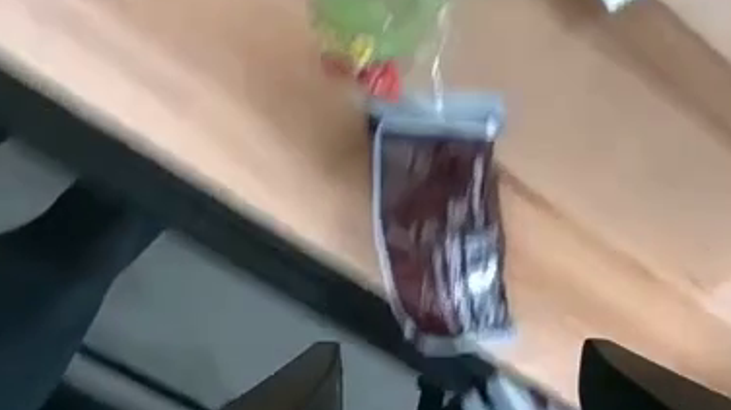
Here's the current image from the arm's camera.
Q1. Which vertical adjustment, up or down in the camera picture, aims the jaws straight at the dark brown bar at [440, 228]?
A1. up

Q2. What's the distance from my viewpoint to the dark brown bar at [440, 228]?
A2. 134mm

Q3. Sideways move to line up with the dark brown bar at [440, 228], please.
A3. 5mm to the left

